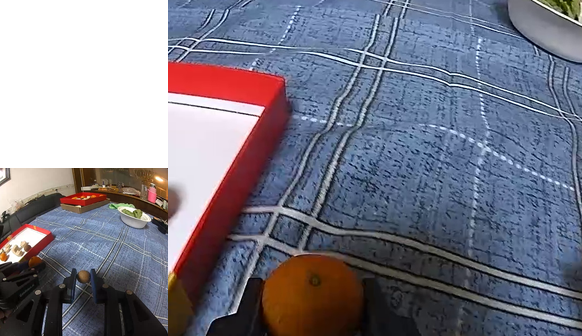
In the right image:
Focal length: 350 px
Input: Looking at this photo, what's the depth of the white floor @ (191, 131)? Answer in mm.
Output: The white floor @ (191, 131) sits about 170 mm away.
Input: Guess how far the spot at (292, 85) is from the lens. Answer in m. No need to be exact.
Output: I'd say 0.21 m.
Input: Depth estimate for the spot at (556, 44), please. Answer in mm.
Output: 301 mm, roughly.
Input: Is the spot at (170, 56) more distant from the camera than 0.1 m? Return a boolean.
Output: True
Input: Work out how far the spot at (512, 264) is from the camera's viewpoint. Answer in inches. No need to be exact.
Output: I'd estimate 6 in.
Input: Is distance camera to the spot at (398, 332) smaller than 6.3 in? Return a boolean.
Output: True
